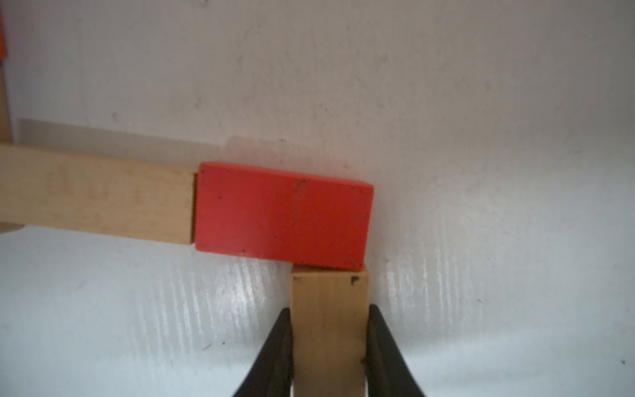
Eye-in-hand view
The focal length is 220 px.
- Depth estimate for the surface at (199,332), please.
- 97 mm.
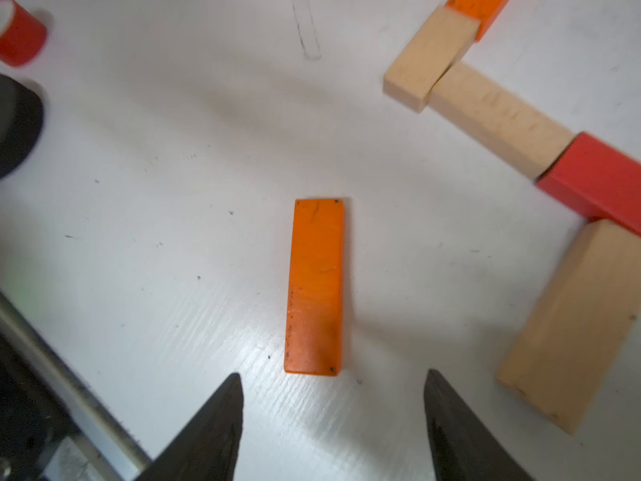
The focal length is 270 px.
- Depth estimate for the surface at (416,145), please.
- 168 mm.
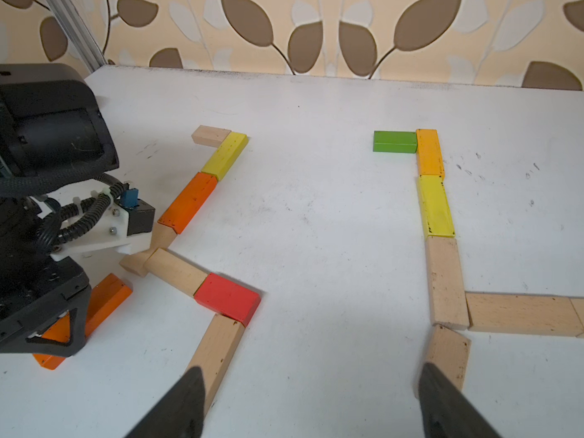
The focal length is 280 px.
- Depth estimate for the surface at (202,249), please.
- 349 mm.
